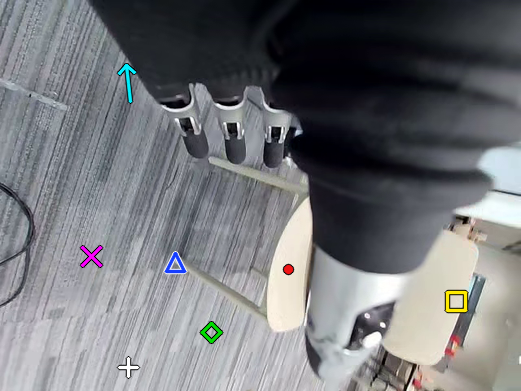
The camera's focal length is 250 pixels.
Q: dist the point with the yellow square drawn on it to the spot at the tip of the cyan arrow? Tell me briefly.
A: Best guess: 1093 mm.
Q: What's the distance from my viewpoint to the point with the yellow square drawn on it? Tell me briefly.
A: Maybe 715 mm.
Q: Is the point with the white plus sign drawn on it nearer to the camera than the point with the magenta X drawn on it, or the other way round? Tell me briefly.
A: The point with the magenta X drawn on it is closer to the camera.
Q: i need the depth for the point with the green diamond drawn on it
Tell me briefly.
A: Its depth is about 1031 mm.
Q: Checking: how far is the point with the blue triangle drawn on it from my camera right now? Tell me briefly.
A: Estimated at 845 mm.
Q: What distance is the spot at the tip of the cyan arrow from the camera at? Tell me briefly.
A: Looks like 591 mm.
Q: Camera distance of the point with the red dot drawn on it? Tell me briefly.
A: It's about 590 mm away.
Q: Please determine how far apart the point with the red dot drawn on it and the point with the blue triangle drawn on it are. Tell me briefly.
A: Approximately 450 mm.
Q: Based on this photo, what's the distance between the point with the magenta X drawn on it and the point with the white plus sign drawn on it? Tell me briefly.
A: I get 442 mm.
